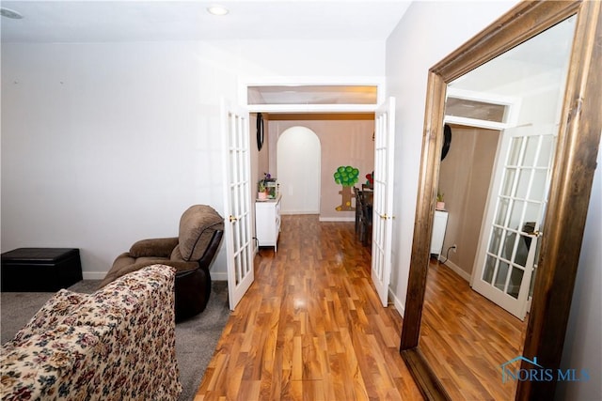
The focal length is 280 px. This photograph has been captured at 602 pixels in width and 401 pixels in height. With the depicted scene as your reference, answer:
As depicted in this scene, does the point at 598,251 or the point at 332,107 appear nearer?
the point at 598,251

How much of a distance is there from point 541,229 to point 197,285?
241cm

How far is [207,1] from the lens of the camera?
2197mm

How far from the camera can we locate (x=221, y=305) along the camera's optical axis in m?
2.77

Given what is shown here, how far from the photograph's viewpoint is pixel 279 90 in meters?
4.41

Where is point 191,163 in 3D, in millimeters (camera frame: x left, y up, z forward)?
(1263, 423, 3182)

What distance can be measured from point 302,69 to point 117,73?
204cm

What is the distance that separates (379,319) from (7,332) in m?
3.19

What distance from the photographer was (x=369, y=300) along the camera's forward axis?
2863mm

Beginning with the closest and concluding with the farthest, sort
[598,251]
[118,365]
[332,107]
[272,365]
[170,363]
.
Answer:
[598,251]
[118,365]
[170,363]
[272,365]
[332,107]

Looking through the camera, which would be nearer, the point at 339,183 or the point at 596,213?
the point at 596,213

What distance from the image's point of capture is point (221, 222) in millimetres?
2600

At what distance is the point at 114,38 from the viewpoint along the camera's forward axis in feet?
9.48

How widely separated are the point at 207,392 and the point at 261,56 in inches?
118

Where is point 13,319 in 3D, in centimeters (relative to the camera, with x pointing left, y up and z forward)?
(261, -108, 250)

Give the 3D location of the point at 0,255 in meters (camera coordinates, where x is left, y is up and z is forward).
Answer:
(3.30, -0.61, 3.03)

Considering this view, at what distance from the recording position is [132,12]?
2.36m

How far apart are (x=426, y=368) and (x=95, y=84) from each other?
13.4ft

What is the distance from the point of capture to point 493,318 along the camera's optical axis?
1.32 m

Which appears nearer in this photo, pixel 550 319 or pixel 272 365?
pixel 550 319

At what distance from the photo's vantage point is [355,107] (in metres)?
2.94

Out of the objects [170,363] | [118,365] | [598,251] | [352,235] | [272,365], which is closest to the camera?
[598,251]

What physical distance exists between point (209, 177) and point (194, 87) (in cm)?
100
